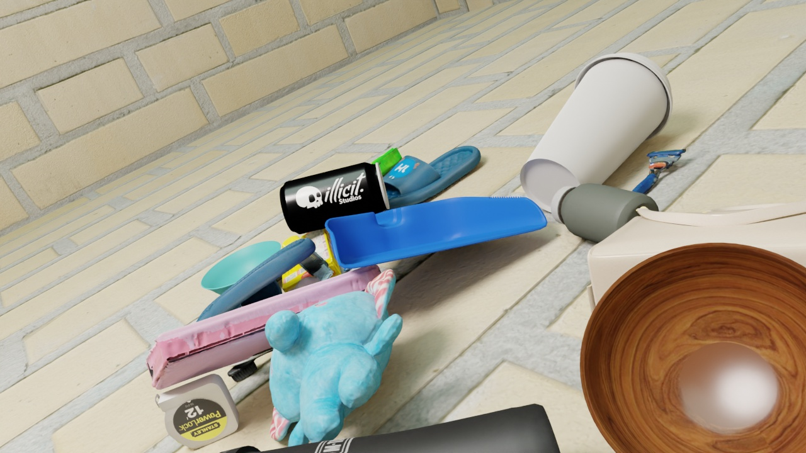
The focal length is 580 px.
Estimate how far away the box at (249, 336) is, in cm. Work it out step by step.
Opposite edges: (149, 353), (376, 276)
True size ≈ 23.6 cm
Apparent size = sqrt((376 - 149)^2 + (353 - 276)^2) = 240 px
Depth = focal length * true size / apparent size = 580 * 23.6 / 240 = 57.0 cm
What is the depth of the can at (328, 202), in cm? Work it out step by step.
Opposite edges: (282, 210), (384, 185)
True size ≈ 15.4 cm
Apparent size = sqrt((384 - 282)^2 + (210 - 185)^2) = 105 px
Depth = focal length * true size / apparent size = 580 * 15.4 / 105 = 85.1 cm
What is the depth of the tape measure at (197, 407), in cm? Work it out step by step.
Opposite edges: (165, 428), (234, 401)
True size ≈ 6.9 cm
Apparent size = sqrt((234 - 165)^2 + (428 - 401)^2) = 74 px
Depth = focal length * true size / apparent size = 580 * 6.9 / 74 = 54.1 cm
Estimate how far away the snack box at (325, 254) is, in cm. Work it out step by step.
Opposite edges: (281, 287), (341, 268)
True size ≈ 8.9 cm
Apparent size = sqrt((341 - 281)^2 + (287 - 268)^2) = 63 px
Depth = focal length * true size / apparent size = 580 * 8.9 / 63 = 81.9 cm
